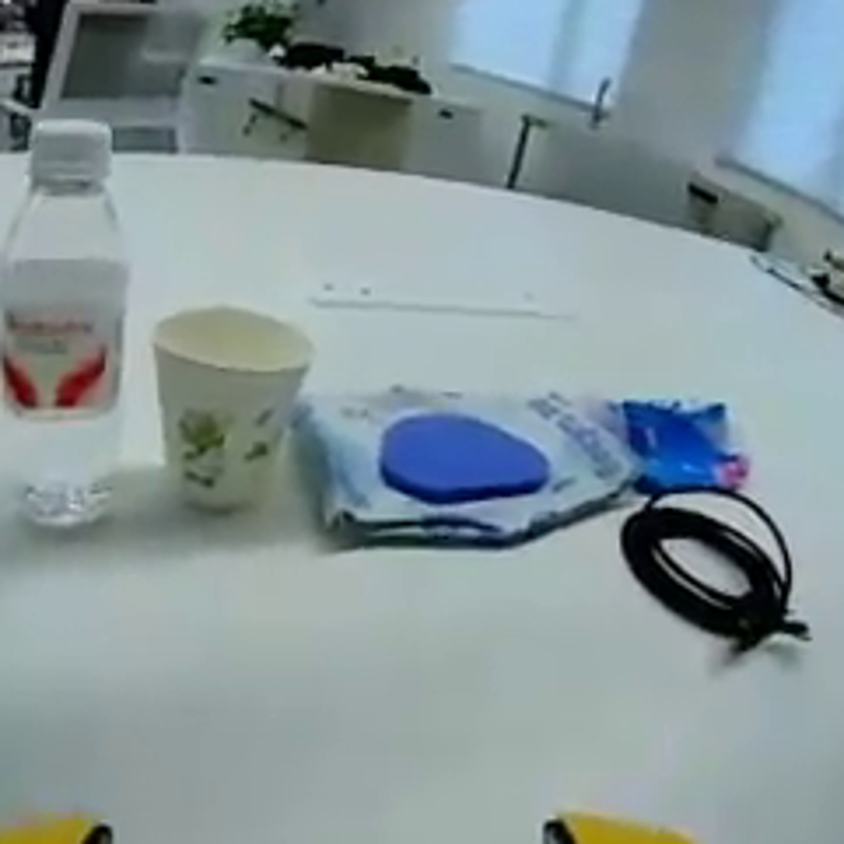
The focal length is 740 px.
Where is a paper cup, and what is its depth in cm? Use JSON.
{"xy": [243, 379], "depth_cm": 30.9}
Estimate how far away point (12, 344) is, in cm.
26.8
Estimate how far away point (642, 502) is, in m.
0.443
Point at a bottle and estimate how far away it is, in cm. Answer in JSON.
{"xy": [64, 267], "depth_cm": 25.7}
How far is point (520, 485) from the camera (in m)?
0.409
